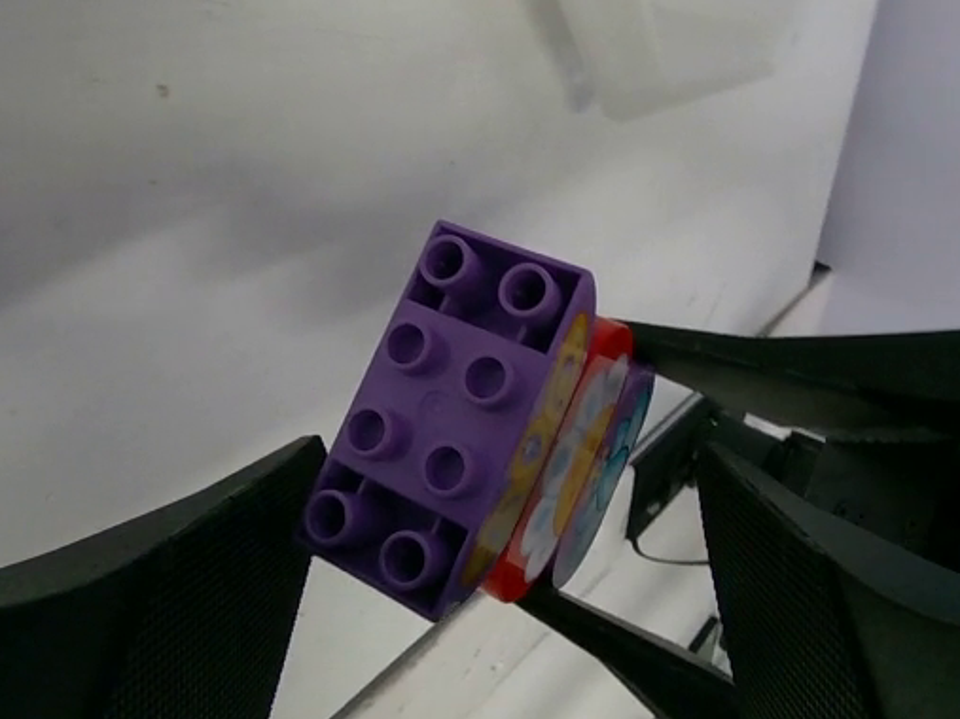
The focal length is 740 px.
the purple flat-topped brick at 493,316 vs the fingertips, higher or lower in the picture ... higher
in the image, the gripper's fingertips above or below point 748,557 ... above
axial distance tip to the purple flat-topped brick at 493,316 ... 7 mm
